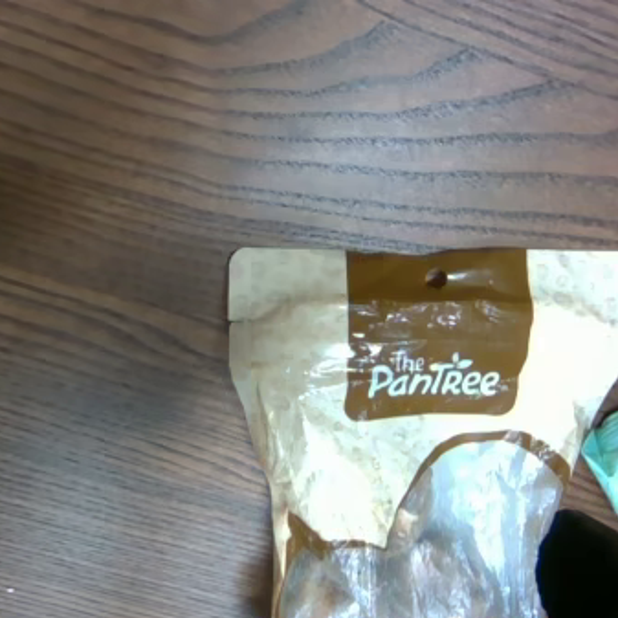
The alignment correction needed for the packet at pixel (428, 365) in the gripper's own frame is 75 mm to the right and 35 mm down.
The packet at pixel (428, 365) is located 145 mm from the end effector's fingertips.
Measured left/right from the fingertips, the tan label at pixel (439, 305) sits 78 mm to the right.
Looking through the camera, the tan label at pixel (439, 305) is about 215 mm away.
